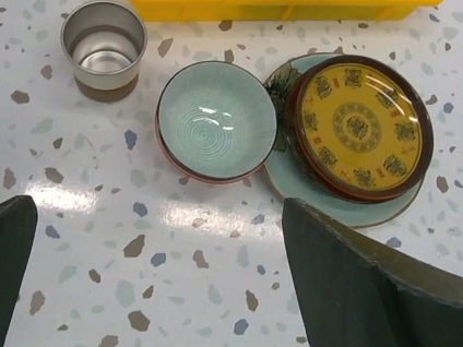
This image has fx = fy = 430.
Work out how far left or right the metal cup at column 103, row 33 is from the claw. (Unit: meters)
left 0.071 meters
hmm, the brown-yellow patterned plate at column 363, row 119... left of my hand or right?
right
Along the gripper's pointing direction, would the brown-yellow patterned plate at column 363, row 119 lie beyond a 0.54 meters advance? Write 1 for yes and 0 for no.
0
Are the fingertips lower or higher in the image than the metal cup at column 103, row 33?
lower
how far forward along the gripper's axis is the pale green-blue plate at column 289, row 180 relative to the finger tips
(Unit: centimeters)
17.3 centimeters
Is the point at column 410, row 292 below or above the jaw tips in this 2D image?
below
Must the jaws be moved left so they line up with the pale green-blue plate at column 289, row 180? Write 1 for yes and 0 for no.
0
